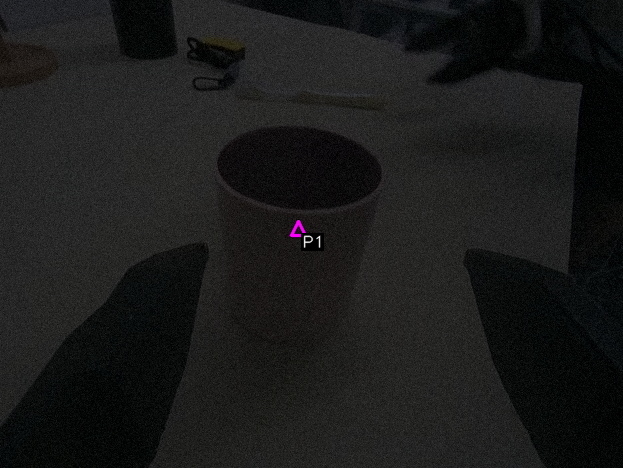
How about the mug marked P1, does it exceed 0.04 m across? Yes.
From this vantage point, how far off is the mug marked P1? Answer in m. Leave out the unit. 0.157
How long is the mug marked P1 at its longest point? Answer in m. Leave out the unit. 0.115
